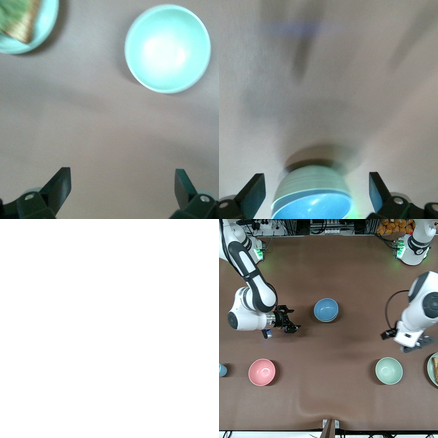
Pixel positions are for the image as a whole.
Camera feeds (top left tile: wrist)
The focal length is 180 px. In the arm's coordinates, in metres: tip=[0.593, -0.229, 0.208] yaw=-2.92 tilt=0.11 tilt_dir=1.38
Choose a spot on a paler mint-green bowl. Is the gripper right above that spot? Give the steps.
Paler mint-green bowl: at (167, 48)
Spot straight below the gripper: (133, 121)
Gap right in the picture: about 0.065 m
Gap up in the picture: about 0.144 m
Picture right, in the arm's axes = (cos(yaw), sin(yaw)) = (cos(-2.92), sin(-2.92)) = (-0.976, -0.220)
Picture up, in the arm's axes = (-sin(yaw), cos(yaw)) = (0.220, -0.976)
Move = gap right * picture right + gap up * picture up = 0.065 * (-0.976, -0.220) + 0.144 * (0.220, -0.976) = (-0.032, -0.155) m
Goal = tip + move = (0.593, -0.229) + (-0.032, -0.155) = (0.561, -0.384) m
Length of the move = sqrt((-0.032)^2 + (-0.155)^2) = 0.158 m
Lined up (within 0.02 m)? 0.158 >= 0.02, so no
